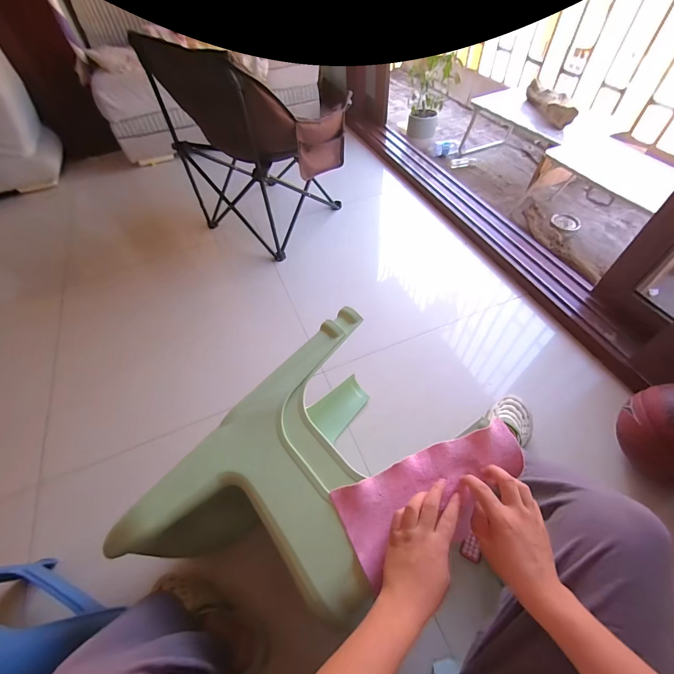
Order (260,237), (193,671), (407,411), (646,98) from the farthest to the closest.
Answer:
(646,98) > (260,237) > (407,411) > (193,671)

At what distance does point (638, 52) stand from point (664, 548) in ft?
6.553

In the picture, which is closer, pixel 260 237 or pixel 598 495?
pixel 598 495

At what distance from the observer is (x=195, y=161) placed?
129.7cm

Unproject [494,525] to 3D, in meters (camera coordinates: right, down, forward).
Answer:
(0.188, 0.225, 0.392)

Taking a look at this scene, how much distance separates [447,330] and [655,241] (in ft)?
1.861

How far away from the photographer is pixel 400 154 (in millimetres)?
1777

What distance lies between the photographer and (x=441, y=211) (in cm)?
143.6

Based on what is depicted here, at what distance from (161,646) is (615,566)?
54.2cm

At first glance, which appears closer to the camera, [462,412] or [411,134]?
[462,412]

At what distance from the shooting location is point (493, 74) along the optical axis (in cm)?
197.6

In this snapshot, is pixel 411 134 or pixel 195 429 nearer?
pixel 195 429

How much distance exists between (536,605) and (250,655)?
1.788 ft

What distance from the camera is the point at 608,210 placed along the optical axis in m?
1.527

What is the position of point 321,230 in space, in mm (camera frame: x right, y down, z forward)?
(-70, -485, 1491)

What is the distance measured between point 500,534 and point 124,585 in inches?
39.93

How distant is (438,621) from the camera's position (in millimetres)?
656

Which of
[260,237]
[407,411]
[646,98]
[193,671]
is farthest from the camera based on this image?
[646,98]

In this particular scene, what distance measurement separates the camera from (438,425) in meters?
1.011

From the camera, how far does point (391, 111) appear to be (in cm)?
232.0

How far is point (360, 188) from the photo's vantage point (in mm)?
1758

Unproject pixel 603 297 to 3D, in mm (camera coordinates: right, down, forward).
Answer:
(837, -124, 1030)

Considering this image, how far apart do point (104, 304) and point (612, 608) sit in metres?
1.728
